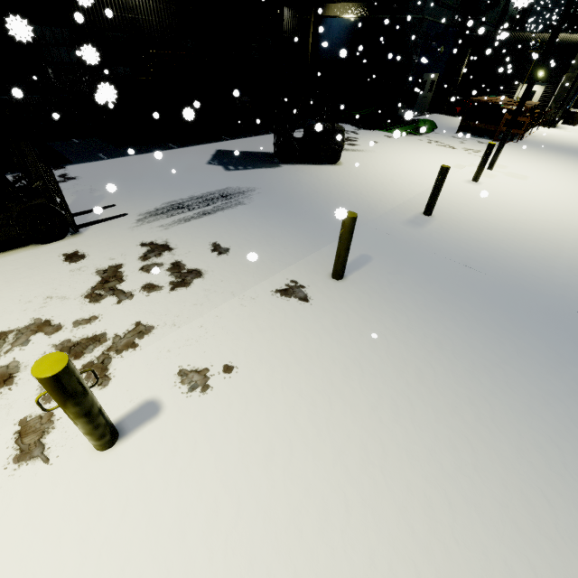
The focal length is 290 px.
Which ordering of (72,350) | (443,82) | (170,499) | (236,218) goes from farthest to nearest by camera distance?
(443,82)
(236,218)
(72,350)
(170,499)

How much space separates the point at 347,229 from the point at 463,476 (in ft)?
10.3

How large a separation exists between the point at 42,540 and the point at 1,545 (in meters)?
0.28

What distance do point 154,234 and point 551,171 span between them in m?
14.5

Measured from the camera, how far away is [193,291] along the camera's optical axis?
15.3 ft

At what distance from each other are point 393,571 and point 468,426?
157 centimetres

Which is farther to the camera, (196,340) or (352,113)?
(352,113)

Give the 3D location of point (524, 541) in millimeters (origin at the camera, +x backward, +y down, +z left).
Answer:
(-2336, 2040, -1902)

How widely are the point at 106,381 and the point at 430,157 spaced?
45.6ft

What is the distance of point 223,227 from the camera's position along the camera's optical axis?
21.0ft

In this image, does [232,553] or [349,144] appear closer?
[232,553]

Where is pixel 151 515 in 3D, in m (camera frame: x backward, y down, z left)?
(-2.31, 1.81, 1.10)

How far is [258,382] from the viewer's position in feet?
10.8

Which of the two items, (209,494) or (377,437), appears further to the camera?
(377,437)

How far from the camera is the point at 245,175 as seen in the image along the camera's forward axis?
9094 mm

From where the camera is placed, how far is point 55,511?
229 centimetres

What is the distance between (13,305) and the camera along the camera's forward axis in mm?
4160

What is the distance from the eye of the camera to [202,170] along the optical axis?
30.3 ft

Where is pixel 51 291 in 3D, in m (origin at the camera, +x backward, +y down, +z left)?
(-4.46, 0.03, 3.66)

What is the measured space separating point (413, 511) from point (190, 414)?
7.25 feet

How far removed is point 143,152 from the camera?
10.4m

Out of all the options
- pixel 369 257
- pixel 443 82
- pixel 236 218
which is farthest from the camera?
pixel 443 82

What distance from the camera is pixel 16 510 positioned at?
227cm
